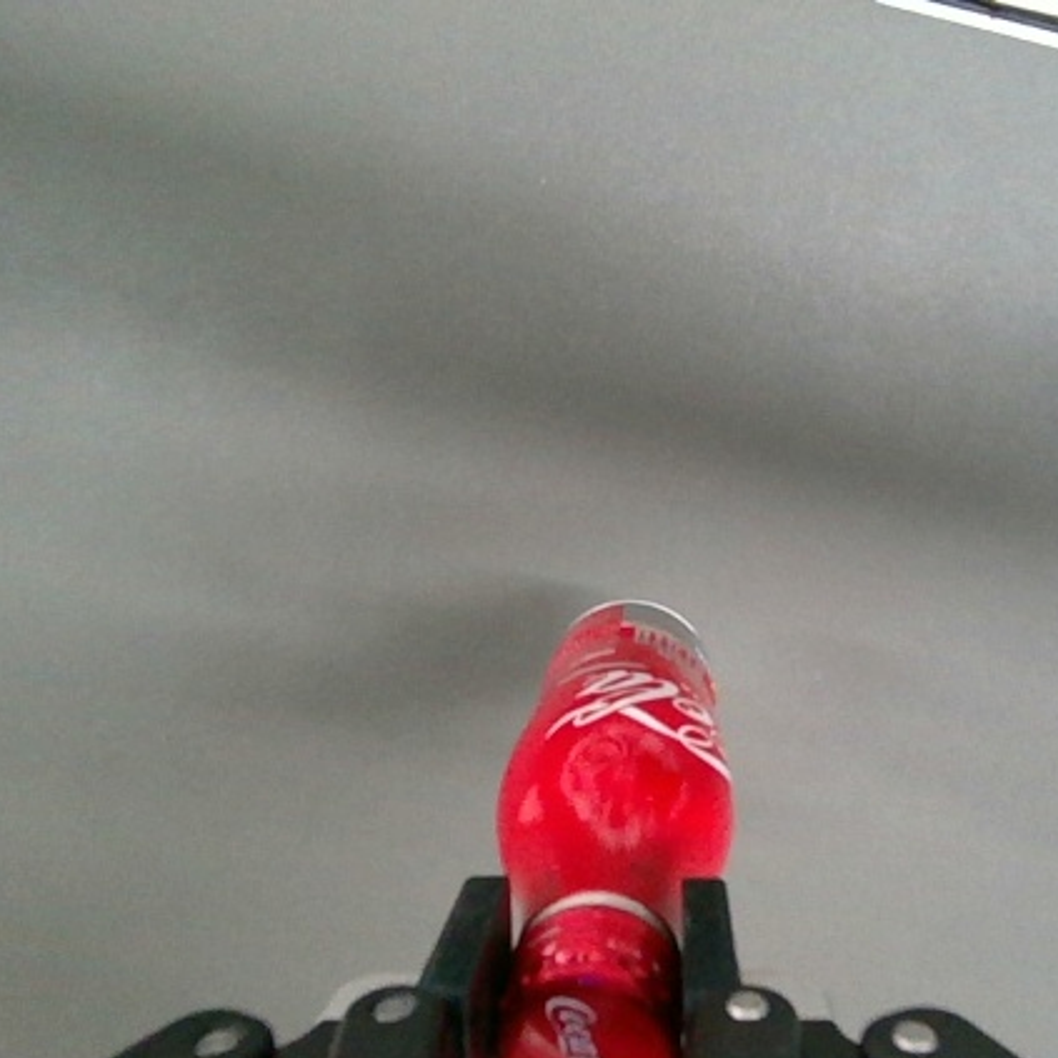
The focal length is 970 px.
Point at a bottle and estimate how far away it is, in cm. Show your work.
Position in the image: (609, 779)
Edges: (503, 866), (724, 866)
Apparent size = 724 - 503 = 221 px
Actual size: about 4.1 cm
Distance from the camera = focal length * actual size / apparent size = 970 * 4.1 / 221 = 18.0 cm
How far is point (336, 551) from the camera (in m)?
0.422
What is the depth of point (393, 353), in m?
0.407
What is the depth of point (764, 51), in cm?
38.6
